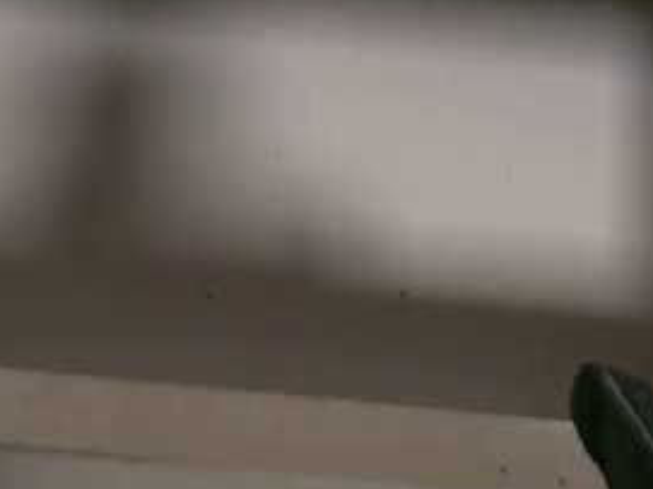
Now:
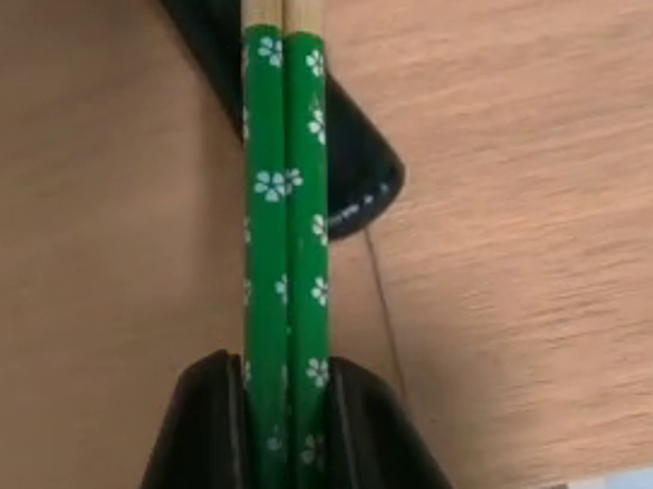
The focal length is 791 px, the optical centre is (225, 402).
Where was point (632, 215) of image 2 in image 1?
out of view
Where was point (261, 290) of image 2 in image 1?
out of view
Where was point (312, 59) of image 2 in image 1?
out of view
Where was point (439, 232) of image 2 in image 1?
out of view
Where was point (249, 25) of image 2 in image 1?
out of view
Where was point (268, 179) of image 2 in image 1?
out of view
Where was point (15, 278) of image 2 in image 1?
out of view
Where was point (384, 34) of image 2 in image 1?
out of view
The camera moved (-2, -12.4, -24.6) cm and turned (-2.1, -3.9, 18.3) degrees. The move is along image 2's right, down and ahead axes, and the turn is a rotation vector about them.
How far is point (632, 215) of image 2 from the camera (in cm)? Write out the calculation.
Same point in image 1: out of view, so can't triangulate
Depth ≈ 14.0 cm
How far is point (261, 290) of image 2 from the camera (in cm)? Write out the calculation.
Same point in image 1: out of view, so can't triangulate
Depth ≈ 12.3 cm
